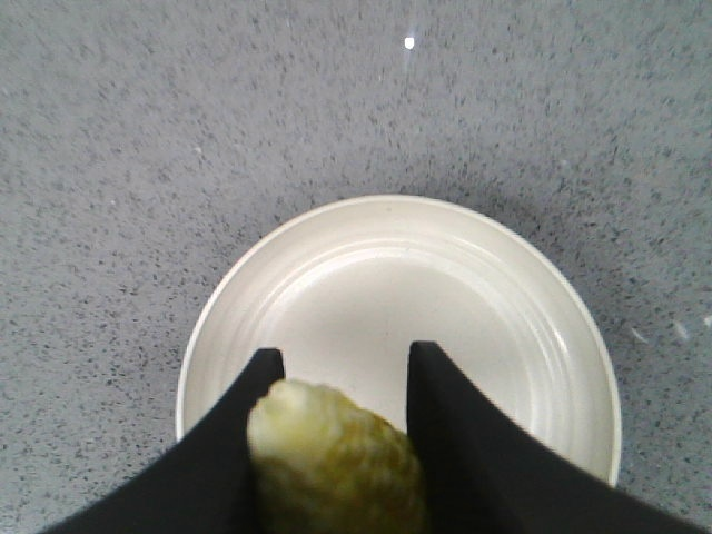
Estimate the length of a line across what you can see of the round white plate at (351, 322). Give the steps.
Actual span ≈ 18.4 cm
Edges: (204, 307), (605, 349)
Span in pixels = √((605 − 204)² + (349 − 307)²) = 403 px
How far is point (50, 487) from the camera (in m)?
0.285
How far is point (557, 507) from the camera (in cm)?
6.3
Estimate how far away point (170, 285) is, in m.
0.301
